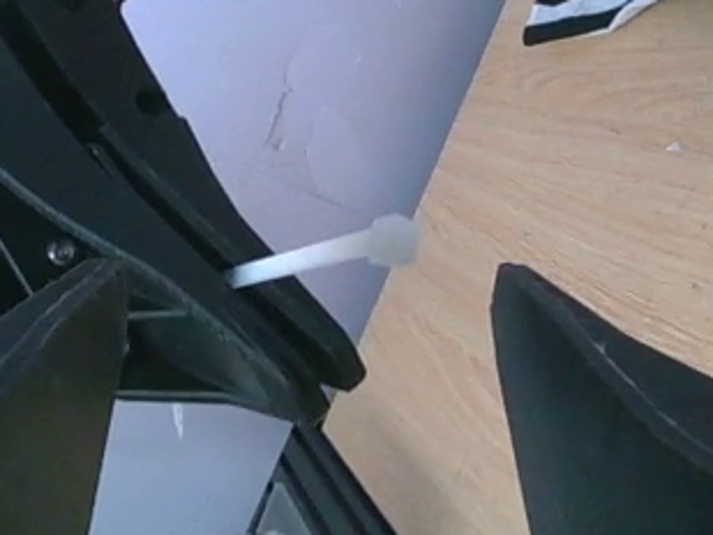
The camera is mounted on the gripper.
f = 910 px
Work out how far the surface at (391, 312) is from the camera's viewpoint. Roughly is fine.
80 cm.

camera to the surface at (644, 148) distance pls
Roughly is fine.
56 cm.

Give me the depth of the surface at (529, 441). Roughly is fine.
13 cm.

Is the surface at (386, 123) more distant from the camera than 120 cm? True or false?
False.

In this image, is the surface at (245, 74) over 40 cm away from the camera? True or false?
True.

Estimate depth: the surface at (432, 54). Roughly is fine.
84 cm.

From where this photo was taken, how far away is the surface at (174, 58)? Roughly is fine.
77 cm.

